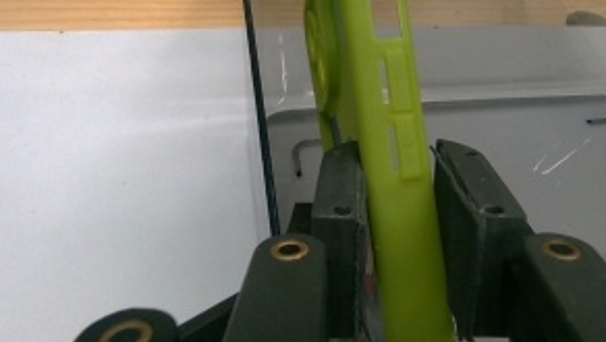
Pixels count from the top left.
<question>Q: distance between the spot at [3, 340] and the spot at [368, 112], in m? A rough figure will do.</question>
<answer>0.15 m</answer>
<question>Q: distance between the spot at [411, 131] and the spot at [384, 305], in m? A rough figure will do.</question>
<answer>0.03 m</answer>
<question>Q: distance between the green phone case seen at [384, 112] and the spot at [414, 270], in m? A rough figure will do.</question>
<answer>0.03 m</answer>
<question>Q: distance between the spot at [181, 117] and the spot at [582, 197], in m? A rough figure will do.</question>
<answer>0.20 m</answer>
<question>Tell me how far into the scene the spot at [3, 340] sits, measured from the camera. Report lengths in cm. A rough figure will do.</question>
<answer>16 cm</answer>
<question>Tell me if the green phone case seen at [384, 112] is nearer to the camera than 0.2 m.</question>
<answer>Yep</answer>
